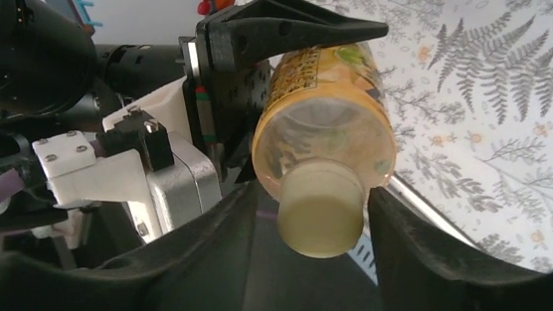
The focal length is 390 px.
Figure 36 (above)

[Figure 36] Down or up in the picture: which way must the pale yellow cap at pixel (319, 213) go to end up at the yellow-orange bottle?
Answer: up
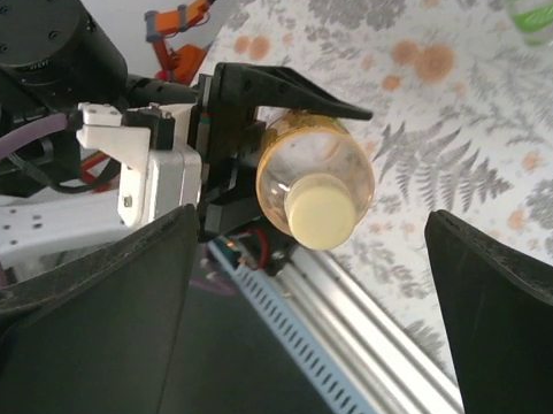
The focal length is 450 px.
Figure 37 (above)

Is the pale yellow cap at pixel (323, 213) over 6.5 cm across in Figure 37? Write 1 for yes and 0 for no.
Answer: 0
